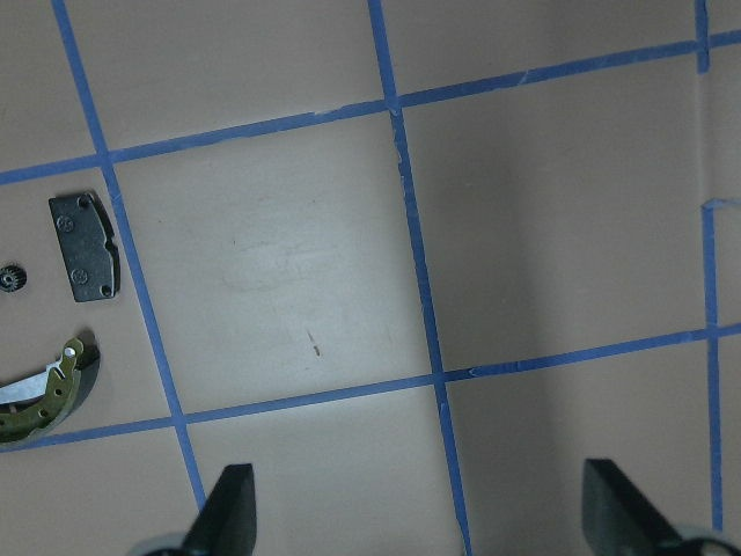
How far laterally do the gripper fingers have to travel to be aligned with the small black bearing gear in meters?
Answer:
0.322 to the left
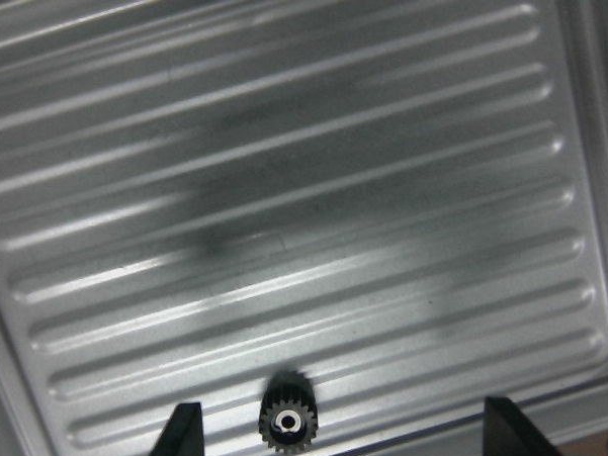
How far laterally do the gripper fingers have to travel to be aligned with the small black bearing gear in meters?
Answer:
0.018 to the left
